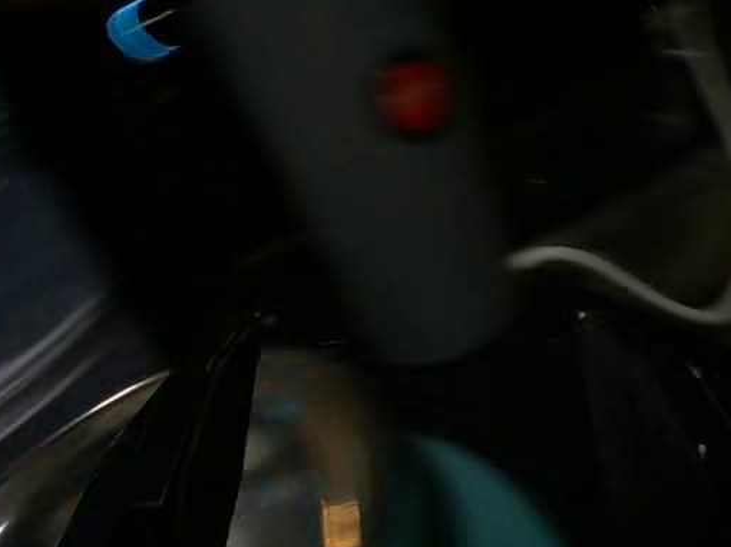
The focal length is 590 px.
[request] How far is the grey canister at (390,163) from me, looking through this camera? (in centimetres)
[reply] 31.3
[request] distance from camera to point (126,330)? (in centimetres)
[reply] 33.3
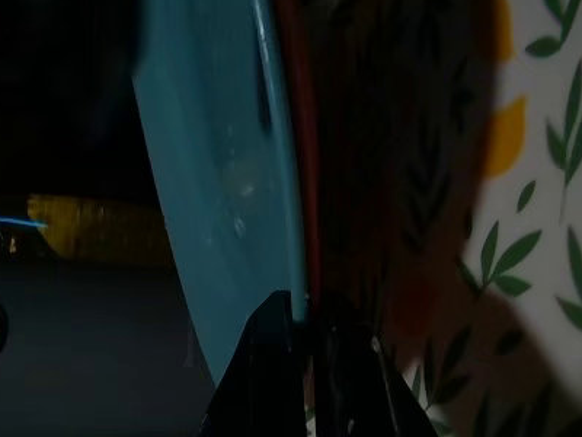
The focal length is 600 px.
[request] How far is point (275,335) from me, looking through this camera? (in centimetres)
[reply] 8.9
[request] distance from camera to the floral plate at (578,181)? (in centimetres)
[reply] 10.1
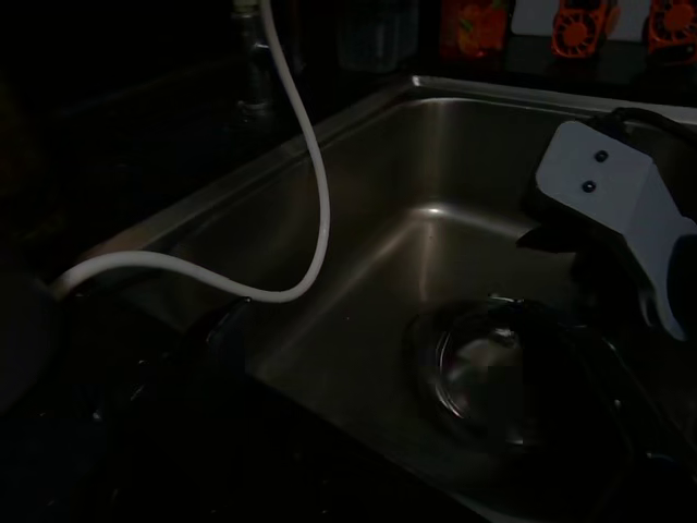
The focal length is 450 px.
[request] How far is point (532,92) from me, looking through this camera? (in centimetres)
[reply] 54.3
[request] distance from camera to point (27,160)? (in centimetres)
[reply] 28.8
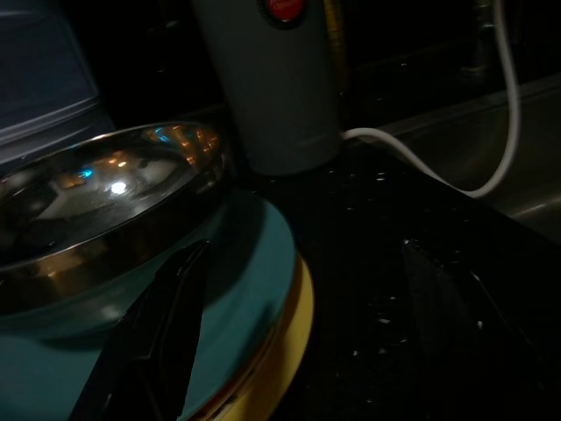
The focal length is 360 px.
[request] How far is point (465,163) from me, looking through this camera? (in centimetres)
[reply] 49.6
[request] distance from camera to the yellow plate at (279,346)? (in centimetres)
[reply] 15.9
